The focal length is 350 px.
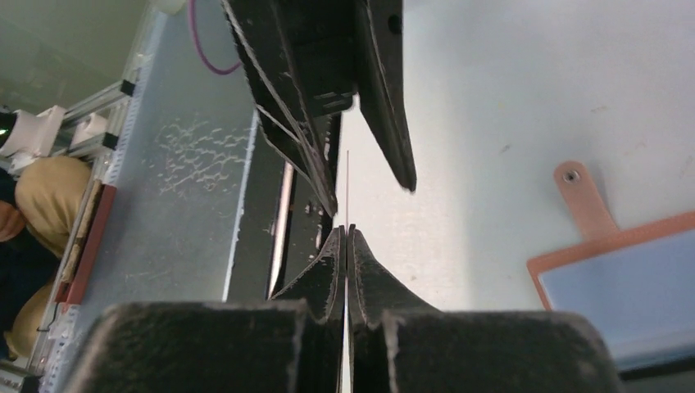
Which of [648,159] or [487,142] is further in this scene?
[487,142]

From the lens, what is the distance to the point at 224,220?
0.443m

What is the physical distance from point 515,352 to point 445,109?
13.05 inches

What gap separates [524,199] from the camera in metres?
0.275

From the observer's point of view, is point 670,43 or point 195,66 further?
point 195,66

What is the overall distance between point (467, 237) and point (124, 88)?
2.447 ft

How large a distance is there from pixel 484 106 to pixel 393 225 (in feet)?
0.447

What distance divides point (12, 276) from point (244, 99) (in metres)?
0.706

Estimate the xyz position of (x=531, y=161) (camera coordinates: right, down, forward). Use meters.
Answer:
(0.145, -0.028, 0.282)

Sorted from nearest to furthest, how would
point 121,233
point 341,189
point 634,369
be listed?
point 634,369 → point 341,189 → point 121,233

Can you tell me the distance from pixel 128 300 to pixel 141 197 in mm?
163

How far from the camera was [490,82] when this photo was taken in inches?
12.72

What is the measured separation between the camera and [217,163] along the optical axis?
0.489 m

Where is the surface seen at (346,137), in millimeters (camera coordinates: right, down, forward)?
(-5, -65, 391)

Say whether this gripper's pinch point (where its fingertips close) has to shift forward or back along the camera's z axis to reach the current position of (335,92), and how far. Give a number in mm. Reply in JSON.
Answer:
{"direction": "forward", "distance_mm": 66}

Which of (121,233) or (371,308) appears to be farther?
(121,233)

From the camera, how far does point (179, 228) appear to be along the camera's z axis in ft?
1.594

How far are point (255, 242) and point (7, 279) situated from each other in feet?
2.405

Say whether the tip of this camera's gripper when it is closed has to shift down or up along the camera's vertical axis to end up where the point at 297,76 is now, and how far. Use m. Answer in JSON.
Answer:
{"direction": "up", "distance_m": 0.073}

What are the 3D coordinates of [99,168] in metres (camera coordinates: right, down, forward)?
(-0.491, -0.056, 0.684)

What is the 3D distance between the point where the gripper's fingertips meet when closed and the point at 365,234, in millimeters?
191

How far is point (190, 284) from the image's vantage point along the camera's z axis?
17.20 inches

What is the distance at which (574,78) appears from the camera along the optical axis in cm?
28.6

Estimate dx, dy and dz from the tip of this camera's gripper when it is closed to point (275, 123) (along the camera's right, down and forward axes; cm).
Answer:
(-4.1, -5.9, 5.1)

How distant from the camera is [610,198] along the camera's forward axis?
0.246 m

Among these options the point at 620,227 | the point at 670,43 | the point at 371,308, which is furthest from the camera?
the point at 670,43

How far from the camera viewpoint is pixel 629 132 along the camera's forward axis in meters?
0.253
